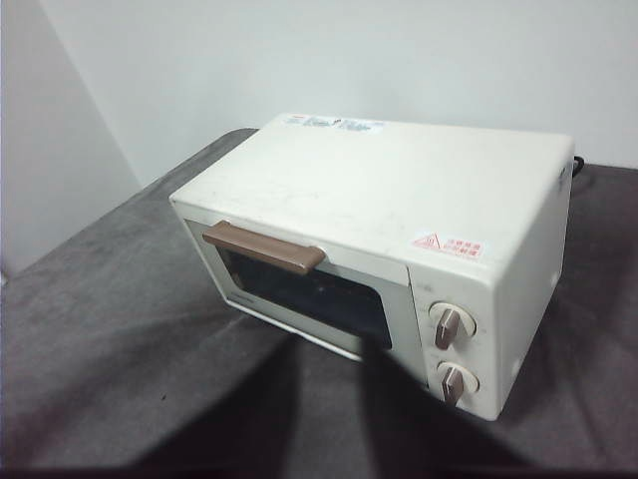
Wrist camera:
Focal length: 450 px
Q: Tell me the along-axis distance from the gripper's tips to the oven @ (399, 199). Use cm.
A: Roughly 27.5 cm ahead of the tips.
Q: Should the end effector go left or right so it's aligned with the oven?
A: Looks like right.
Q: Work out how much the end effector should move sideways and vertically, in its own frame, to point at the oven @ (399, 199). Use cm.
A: It's 6.3 cm to the right and 3.8 cm down.
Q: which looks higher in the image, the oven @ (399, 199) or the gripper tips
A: The oven @ (399, 199) is higher in the image.
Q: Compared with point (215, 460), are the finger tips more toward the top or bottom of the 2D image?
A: The finger tips are closer to the top edge than point (215, 460).
